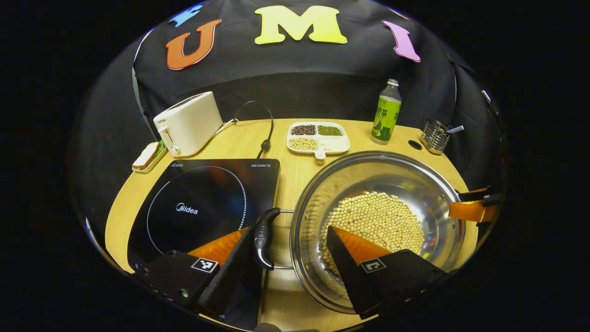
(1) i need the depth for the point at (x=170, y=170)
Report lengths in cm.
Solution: 23.5
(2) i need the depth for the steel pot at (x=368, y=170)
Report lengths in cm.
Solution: 21.2
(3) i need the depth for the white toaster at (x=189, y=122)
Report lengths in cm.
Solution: 29.2
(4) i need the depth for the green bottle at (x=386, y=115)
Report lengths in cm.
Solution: 27.8
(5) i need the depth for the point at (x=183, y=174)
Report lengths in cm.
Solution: 22.5
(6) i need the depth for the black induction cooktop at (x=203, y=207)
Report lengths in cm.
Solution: 17.3
